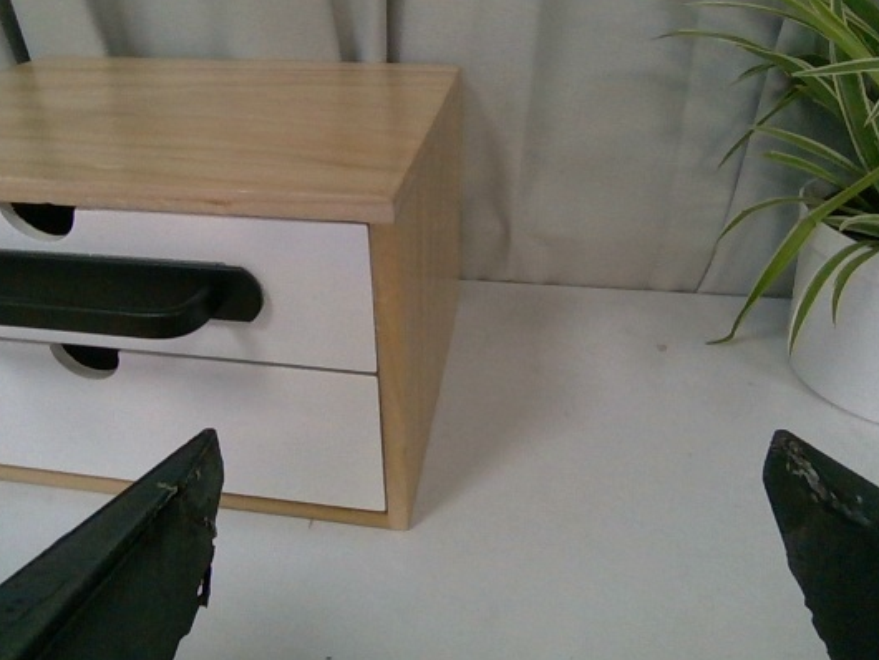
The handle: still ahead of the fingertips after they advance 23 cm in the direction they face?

no

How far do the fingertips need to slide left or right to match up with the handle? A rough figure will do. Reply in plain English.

From here, 14 cm left.

